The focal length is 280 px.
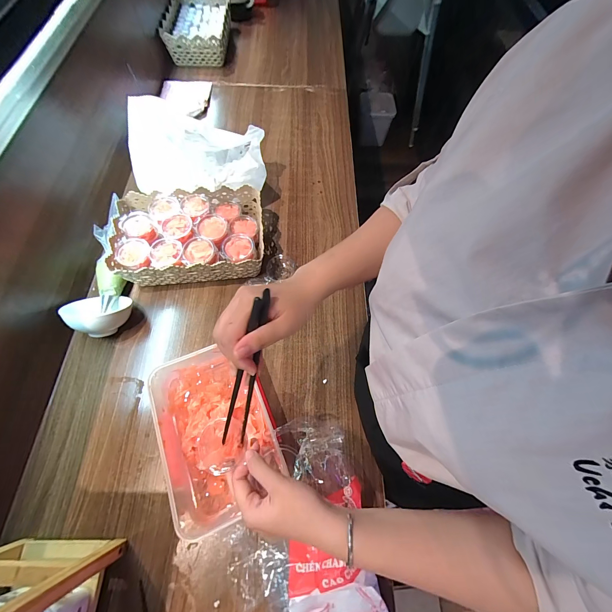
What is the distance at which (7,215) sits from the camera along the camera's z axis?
0.492 metres

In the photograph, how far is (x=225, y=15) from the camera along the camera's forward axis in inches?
34.88

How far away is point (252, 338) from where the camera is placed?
26.5cm

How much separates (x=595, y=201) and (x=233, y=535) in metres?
0.523

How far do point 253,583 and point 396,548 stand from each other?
27.0 centimetres

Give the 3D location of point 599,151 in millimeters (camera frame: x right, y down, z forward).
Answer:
(152, -80, 147)

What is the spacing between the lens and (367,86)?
79.51 inches

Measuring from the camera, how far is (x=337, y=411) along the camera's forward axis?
20.49 inches

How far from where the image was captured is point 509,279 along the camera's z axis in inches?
7.12

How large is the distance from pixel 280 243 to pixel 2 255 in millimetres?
493

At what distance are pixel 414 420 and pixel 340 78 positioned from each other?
1.119 meters

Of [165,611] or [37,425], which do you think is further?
[37,425]

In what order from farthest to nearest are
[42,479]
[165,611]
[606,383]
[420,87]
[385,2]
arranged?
[420,87], [385,2], [42,479], [165,611], [606,383]

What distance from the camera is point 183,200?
23.85 inches

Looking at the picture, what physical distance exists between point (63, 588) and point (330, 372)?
0.433m

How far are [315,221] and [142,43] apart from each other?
0.728 metres

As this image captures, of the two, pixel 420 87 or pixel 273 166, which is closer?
pixel 273 166

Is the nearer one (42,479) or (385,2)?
(42,479)

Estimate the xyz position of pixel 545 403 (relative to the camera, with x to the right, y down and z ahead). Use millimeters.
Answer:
(130, 53, 154)

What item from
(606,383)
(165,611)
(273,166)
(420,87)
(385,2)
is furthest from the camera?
(420,87)

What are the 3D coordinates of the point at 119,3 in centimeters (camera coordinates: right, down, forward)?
(-44.3, -72.0, 67.4)

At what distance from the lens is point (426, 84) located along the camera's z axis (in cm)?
182.9

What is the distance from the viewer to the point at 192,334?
1.879 ft
